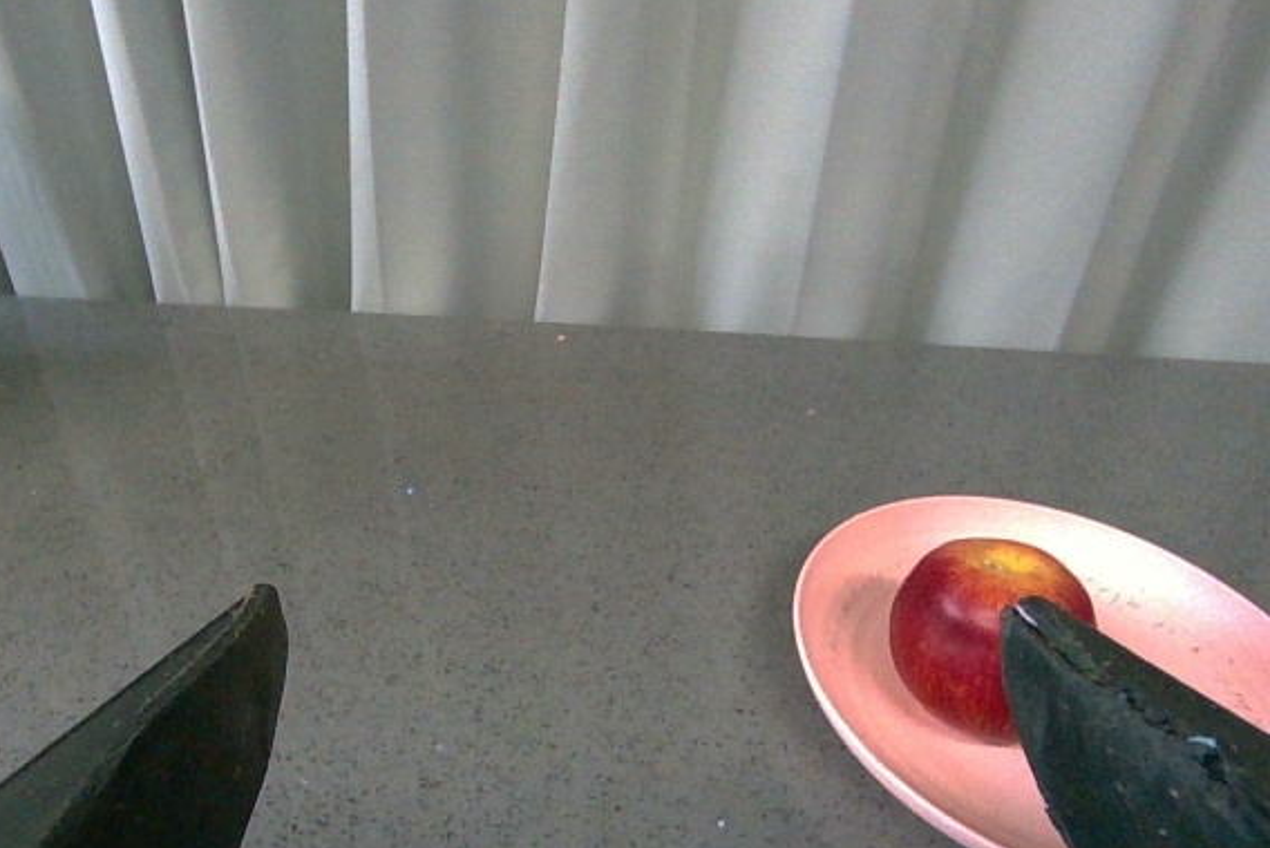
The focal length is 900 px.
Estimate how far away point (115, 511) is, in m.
0.517
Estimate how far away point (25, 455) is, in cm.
57.0
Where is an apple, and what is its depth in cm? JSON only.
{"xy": [971, 623], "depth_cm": 35.3}
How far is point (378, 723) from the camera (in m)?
0.384
